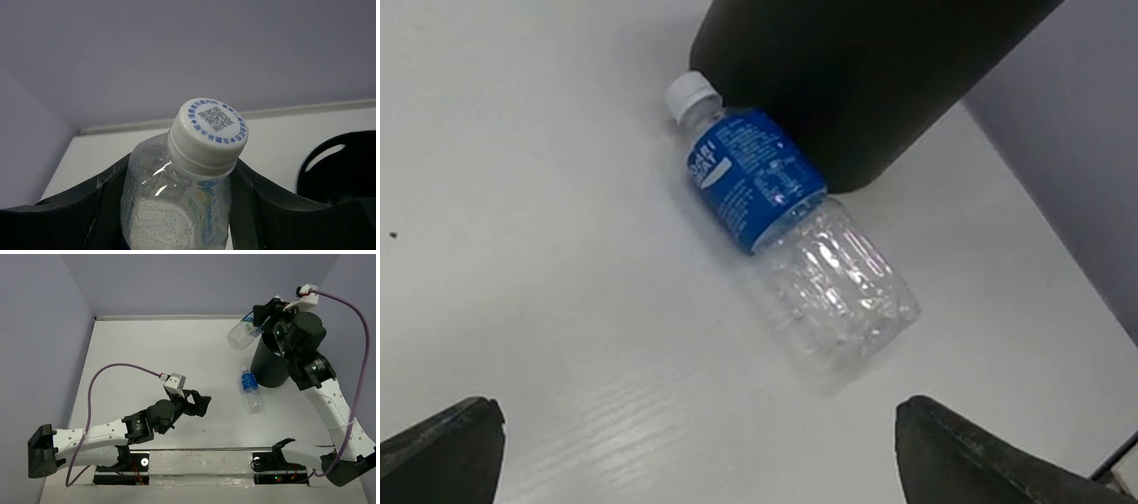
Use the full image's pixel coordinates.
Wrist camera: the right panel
the bin located at 904,18 L-R distance from jaws: 102 mm to the right
the bin located at 904,18 distance from lens: 379 mm
